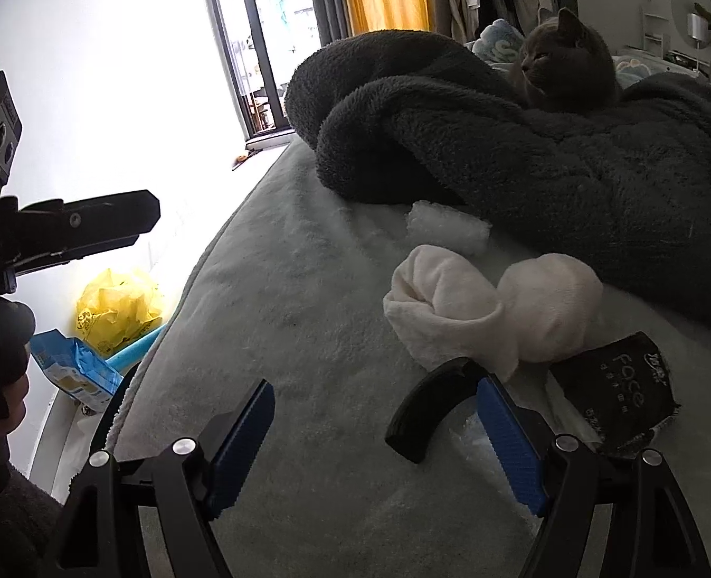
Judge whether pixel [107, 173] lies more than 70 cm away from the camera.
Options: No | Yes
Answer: Yes
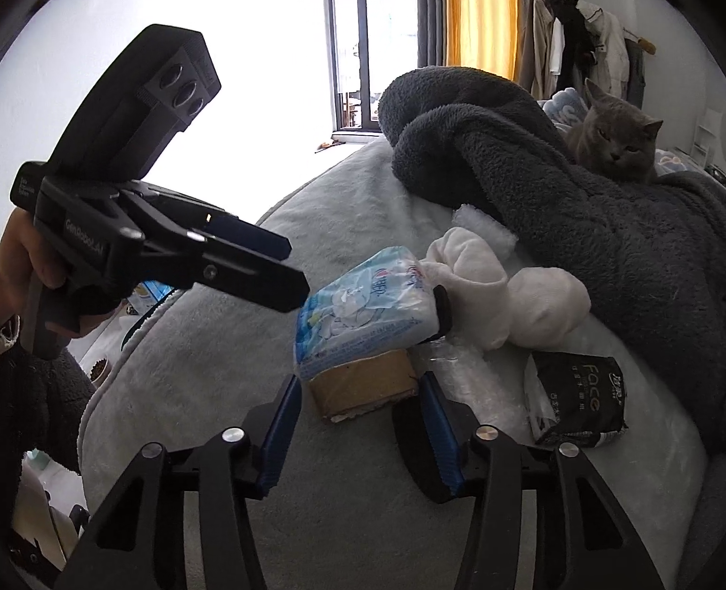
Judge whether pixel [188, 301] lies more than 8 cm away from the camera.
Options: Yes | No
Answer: Yes
